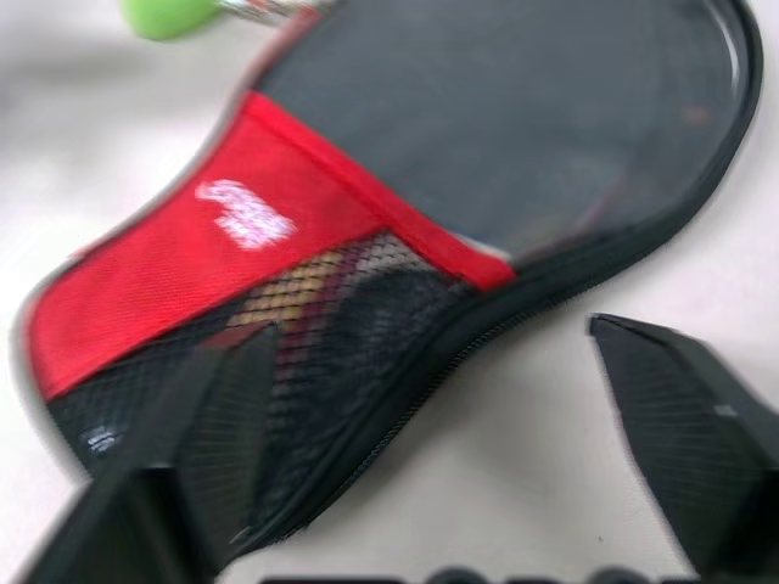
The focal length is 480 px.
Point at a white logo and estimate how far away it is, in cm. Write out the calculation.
Location: (250, 219)
Opposite edges: (228, 234), (256, 196)
Size in pixels = √((256 − 228)² + (234 − 196)²) = 47 px
Actual size ≈ 1.7 cm
Distance = focal length × actual size ÷ size in pixels = 480 × 1.7 ÷ 47 = 17.4 cm
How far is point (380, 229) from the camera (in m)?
0.15
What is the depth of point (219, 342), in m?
0.08
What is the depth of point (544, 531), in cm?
12.2
